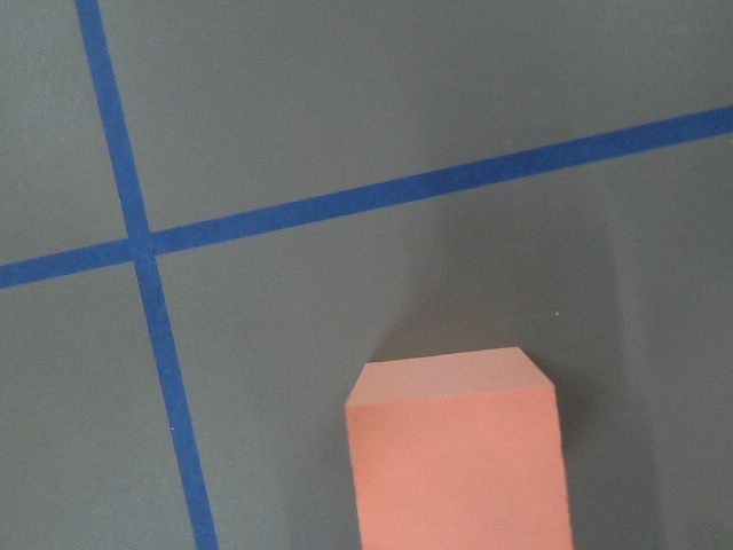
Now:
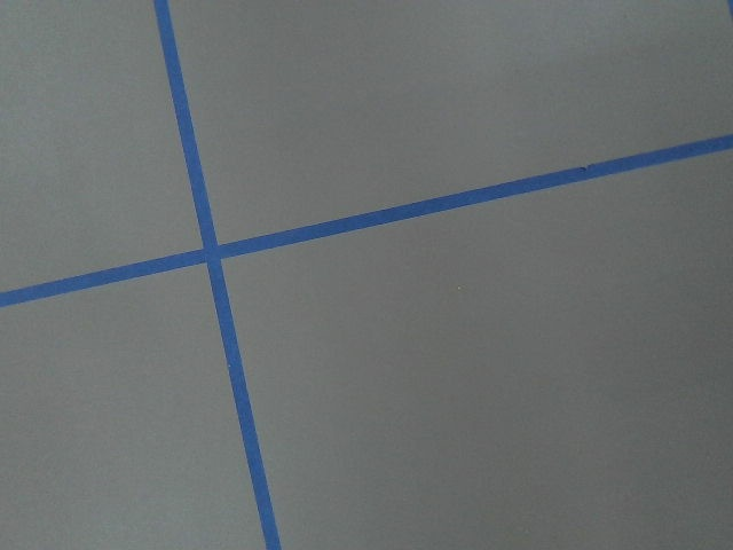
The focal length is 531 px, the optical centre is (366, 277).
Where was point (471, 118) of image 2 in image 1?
[588, 40]
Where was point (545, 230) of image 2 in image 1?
[708, 253]
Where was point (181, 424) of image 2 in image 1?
[85, 518]
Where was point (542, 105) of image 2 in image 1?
[725, 20]
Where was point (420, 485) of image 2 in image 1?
out of view
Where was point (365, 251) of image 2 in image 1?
[383, 270]
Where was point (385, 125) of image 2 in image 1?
[431, 48]
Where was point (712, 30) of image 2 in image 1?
out of view
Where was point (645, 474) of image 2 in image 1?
out of view
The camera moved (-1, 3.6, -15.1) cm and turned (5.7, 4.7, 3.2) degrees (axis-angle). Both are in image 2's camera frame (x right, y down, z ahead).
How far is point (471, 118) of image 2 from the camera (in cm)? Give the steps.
Match in image 1: (588, 40)
Lens distortion: small
Without the rotation = (588, 40) rotated by (-5.7, -4.7, -3.2) degrees = (520, 97)
Parallax in x = 520 − 471 = 49 px
Pixels from centre = 520 − 366 = 154 px
Depth = (focal length × move right − pixels from centre × move ahead) ÷ parallax = (531 × (-1) − 154 × (-15.1)) ÷ 49 = (-531 − (-2325.4)) ÷ 49 = 1794.4 ÷ 49 = 36.6 cm
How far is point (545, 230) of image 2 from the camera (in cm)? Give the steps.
Match in image 1: (708, 253)
Lens distortion: small
Without the rotation = (708, 253) rotated by (-5.7, -4.7, -3.2) degrees = (649, 289)
Parallax in x = 649 − 545 = 104 px
Pixels from centre = 649 − 366 = 283 px
Depth = (focal length × move right − pixels from centre × move ahead) ÷ parallax = (531 × (-1) − 283 × (-15.1)) ÷ 104 = (-531 − (-4273.3)) ÷ 104 = 3742.3 ÷ 104 = 36.0 cm
